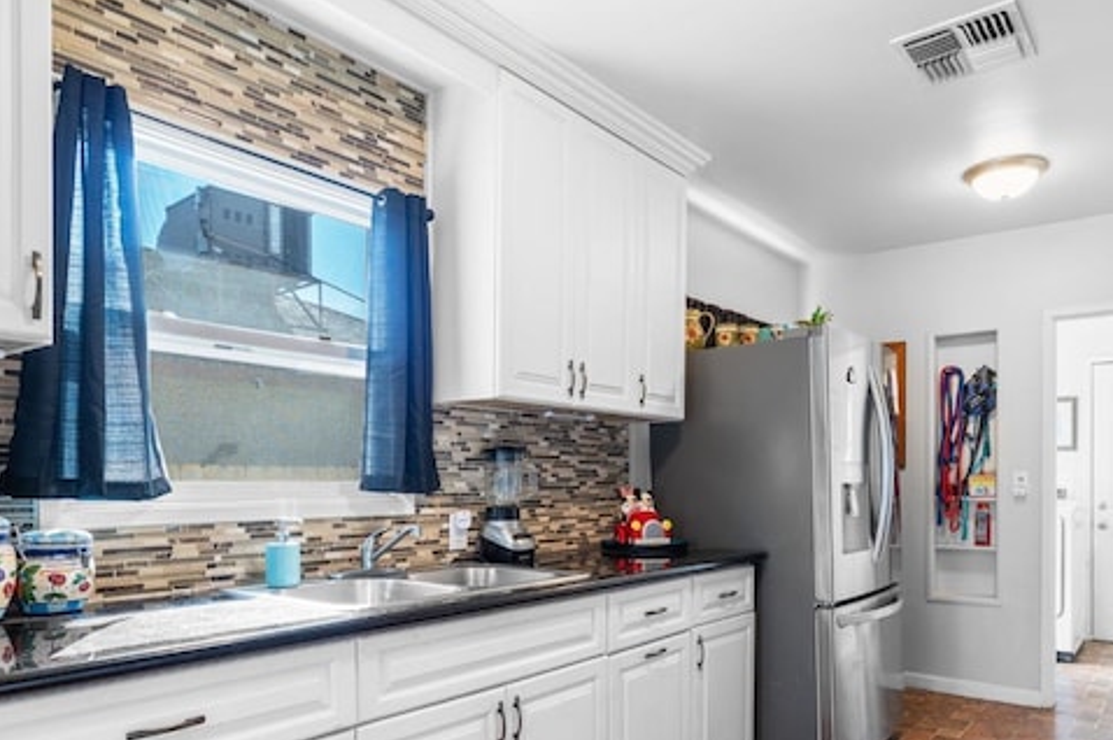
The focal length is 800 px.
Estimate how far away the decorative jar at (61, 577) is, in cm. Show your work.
Edges: (57, 528), (57, 615)
True size ≈ 17.4 cm
Apparent size = 615 − 528 = 87 px
Distance from the camera = focal length × true size / apparent size = 800 × 17.4 / 87 = 160.0 cm
